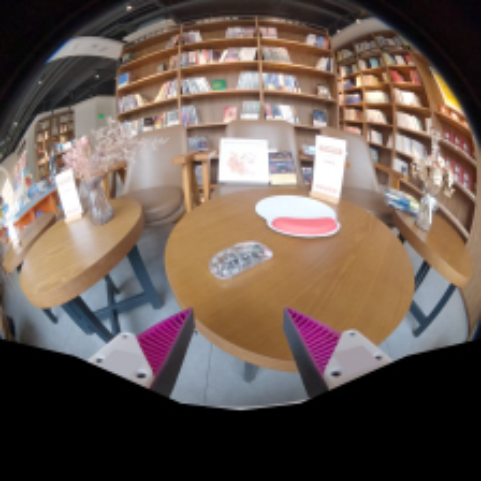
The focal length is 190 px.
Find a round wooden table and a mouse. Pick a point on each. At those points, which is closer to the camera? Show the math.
Round wooden table: at (301, 290), depth ≈ 27.9 cm
Mouse: at (239, 260), depth ≈ 31.8 cm
Depths: 27.9 < 31.8
Closer: round wooden table
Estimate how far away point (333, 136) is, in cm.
104.6
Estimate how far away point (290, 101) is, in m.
1.755
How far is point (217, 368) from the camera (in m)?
0.604
